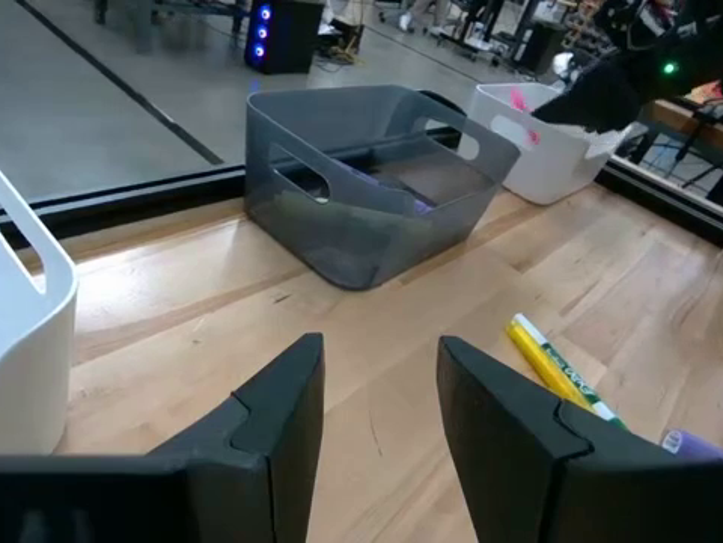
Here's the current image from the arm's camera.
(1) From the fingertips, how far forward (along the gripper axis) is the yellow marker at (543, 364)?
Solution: 17.4 cm.
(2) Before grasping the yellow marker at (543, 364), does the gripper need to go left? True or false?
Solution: False.
